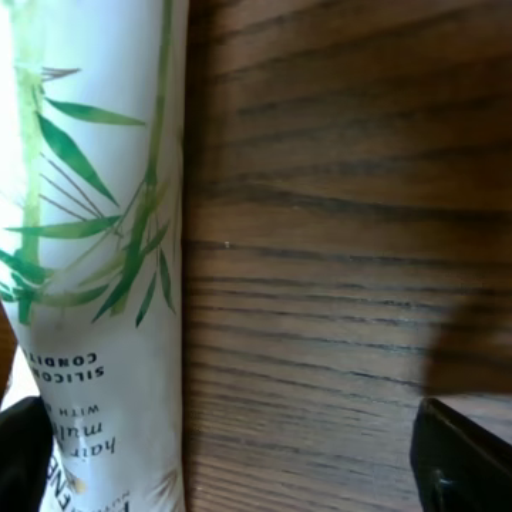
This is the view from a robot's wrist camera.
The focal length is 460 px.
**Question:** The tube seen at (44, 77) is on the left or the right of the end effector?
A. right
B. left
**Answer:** B

